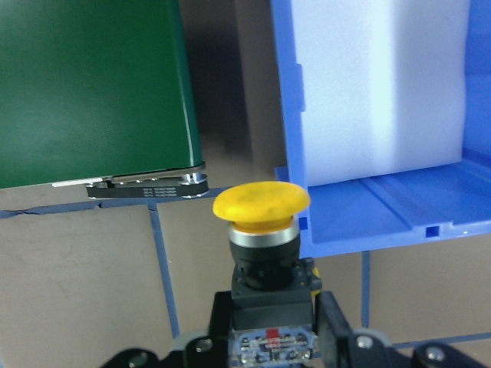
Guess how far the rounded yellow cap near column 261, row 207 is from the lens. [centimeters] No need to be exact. Depth: 14cm.
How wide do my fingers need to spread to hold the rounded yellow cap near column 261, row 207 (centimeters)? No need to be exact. 4cm wide.
